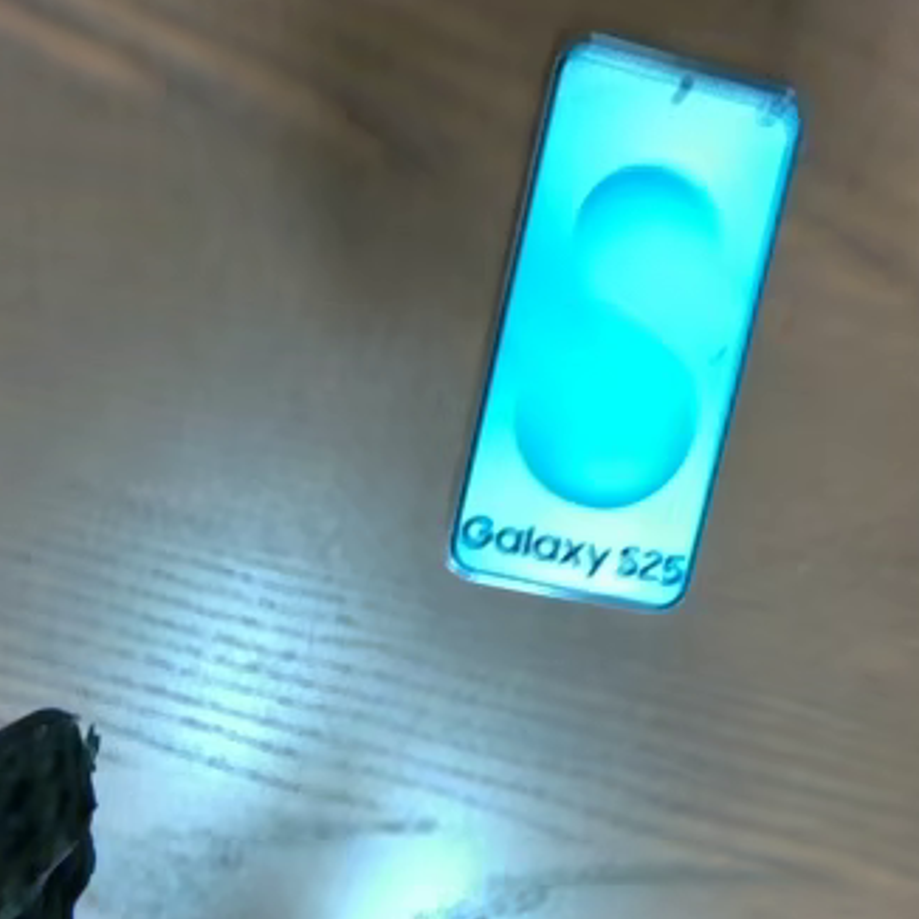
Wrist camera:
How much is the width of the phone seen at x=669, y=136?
approx. 2.7 inches
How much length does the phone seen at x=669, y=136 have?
approx. 5.8 inches
